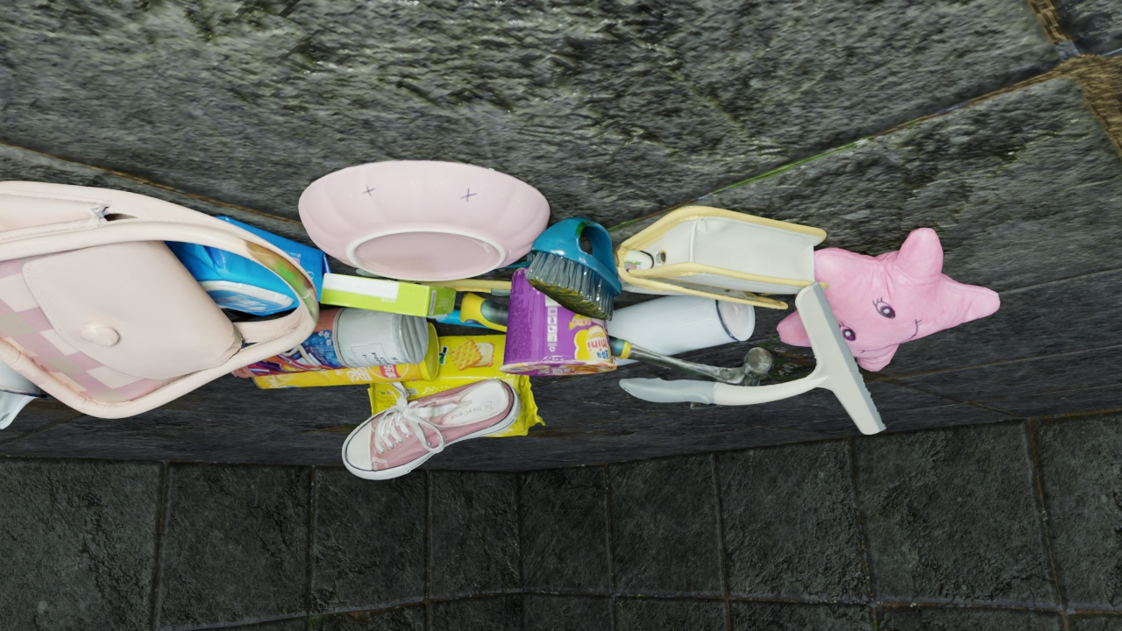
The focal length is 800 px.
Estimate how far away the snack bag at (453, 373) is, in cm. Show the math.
Endpoints: (368, 389), (531, 385)
True span ~ 21.6 cm
Span in pixels = sqrt((531 - 368)**2 + (389 - 385)**2) = 163 px
Depth = focal length * true span / span in pixels = 800 * 21.6 / 163 = 106.0 cm
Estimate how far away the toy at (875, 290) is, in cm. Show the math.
Endpoints: (779, 335), (943, 253)
True span ~ 17.8 cm
Span in pixels = sqrt((943 - 779)**2 + (335 - 253)**2) = 183 px
Depth = focal length * true span / span in pixels = 800 * 17.8 / 183 = 77.8 cm
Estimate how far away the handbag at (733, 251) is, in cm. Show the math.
Endpoints: (619, 246), (814, 269)
True span ~ 17.9 cm
Span in pixels = sqrt((814 - 619)**2 + (269 - 246)**2) = 196 px
Depth = focal length * true span / span in pixels = 800 * 17.9 / 196 = 73.1 cm
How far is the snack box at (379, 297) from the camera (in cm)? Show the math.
Endpoints: (322, 288), (454, 304)
True span ~ 11.6 cm
Span in pixels = sqrt((454 - 322)**2 + (304 - 288)**2) = 133 px
Depth = focal length * true span / span in pixels = 800 * 11.6 / 133 = 69.8 cm
